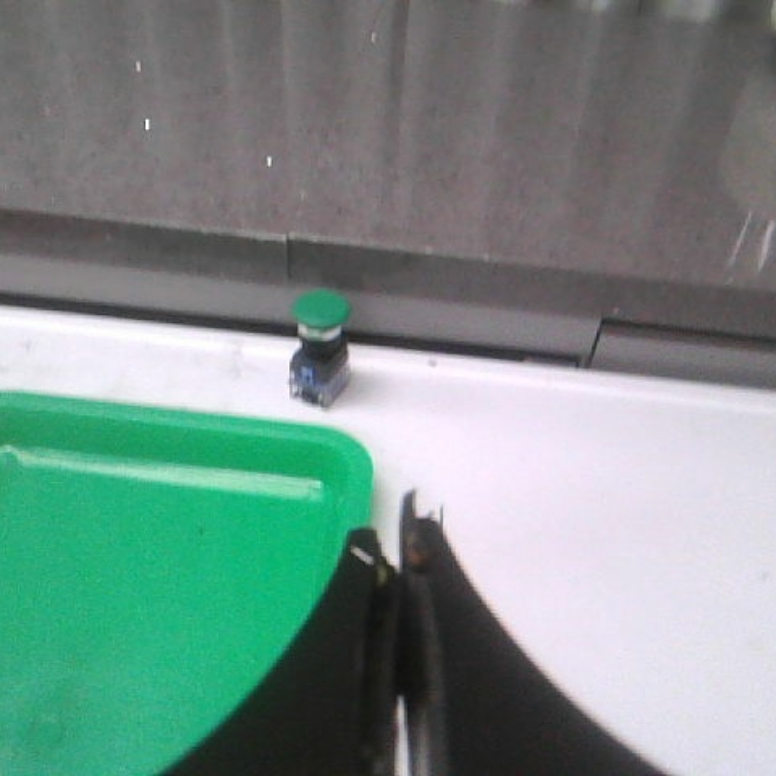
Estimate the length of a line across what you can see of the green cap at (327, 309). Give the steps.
True size ≈ 3.6 cm
Opposite edges: (293, 309), (350, 309)
Apparent size = 350 - 293 = 57 px
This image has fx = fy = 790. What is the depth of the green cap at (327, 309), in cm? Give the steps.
Distance = focal length × true size / apparent size = 790 × 3.6 / 57 = 49.9 cm
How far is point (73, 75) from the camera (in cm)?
72.0
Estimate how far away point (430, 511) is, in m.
0.484
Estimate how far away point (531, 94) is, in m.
0.768
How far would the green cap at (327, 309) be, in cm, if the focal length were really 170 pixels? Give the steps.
Distance = focal length × true size / apparent size = 170 × 3.6 / 57 = 10.7 cm
